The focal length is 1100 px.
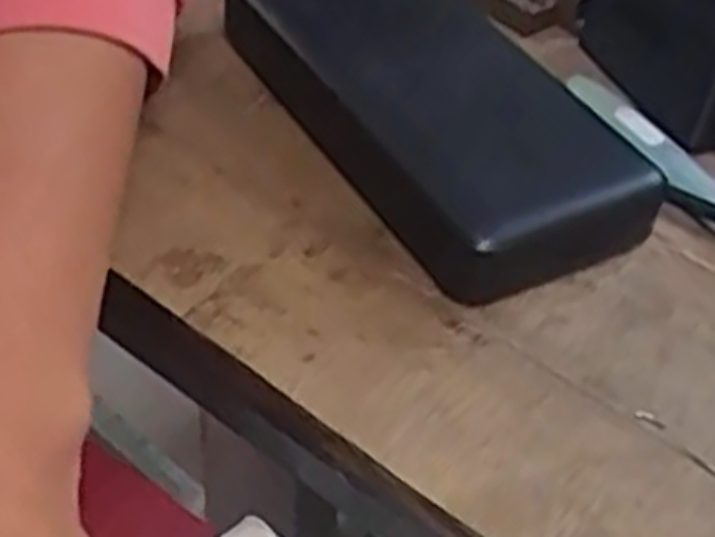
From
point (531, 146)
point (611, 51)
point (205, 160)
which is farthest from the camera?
point (611, 51)

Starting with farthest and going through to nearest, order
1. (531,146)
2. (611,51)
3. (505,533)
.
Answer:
(611,51) → (531,146) → (505,533)

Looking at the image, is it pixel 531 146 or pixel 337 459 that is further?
pixel 531 146

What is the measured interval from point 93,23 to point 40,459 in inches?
4.64

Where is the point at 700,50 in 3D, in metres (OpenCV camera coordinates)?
(0.111, -0.071, 0.353)

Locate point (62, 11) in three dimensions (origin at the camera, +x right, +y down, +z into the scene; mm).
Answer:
(-73, -63, 272)

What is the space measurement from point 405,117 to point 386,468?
0.11m

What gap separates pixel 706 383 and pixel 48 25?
190mm

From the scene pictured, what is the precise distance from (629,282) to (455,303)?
2.10 inches

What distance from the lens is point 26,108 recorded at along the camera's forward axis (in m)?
0.25

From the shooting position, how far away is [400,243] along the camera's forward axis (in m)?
0.32

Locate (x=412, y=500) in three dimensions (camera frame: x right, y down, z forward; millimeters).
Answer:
(13, 54, 258)

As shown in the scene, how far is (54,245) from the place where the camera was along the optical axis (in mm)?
245

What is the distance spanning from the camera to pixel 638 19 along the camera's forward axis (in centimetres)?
38.9

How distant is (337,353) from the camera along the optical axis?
0.28 metres

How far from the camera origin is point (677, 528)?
0.26 metres

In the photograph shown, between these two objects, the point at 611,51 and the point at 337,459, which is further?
the point at 611,51

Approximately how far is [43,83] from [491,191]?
0.12m

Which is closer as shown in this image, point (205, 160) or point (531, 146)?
point (531, 146)

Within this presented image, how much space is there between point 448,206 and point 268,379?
68 millimetres

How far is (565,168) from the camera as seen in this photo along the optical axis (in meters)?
0.30

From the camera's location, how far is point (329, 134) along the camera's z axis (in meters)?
0.34

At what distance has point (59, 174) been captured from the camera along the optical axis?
0.26 m
